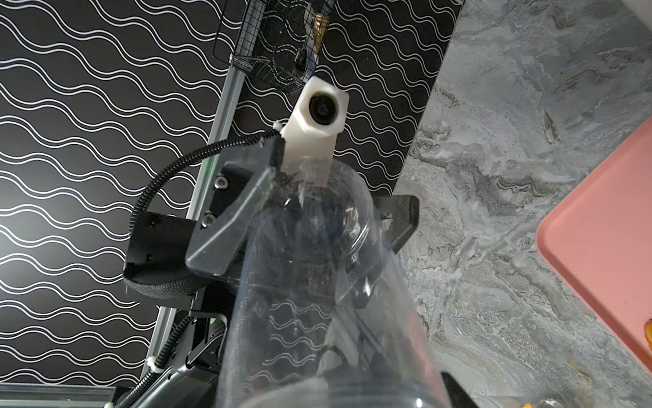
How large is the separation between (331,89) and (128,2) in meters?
0.466

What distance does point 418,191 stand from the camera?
61.3 centimetres

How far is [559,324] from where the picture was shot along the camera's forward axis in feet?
1.063

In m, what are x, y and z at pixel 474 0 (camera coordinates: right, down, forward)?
(0.307, -0.388, 0.624)

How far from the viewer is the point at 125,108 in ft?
1.725

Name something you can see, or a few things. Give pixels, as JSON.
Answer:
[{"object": "clear plastic jar", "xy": [315, 330]}]

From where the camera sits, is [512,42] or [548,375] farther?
[512,42]

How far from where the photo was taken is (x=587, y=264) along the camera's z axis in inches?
12.41

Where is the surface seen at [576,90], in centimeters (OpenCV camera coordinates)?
(32.8, -13.8, 38.6)

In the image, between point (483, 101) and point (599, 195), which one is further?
point (483, 101)

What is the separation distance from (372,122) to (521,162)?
35.6cm

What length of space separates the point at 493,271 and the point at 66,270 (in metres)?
0.709

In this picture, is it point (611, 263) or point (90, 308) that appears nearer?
point (611, 263)

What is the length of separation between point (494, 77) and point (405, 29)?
268 mm

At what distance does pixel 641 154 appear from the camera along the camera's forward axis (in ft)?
0.993

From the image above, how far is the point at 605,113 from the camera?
0.346 metres

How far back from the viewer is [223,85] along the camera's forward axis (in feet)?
1.866

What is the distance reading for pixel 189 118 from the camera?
0.560m
